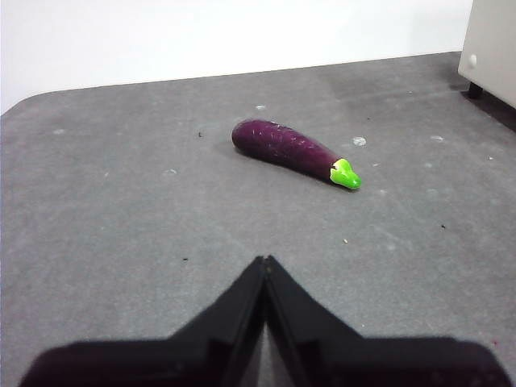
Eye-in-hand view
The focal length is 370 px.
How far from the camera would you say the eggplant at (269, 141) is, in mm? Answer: 402 millimetres
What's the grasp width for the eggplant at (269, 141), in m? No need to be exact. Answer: 0.04 metres
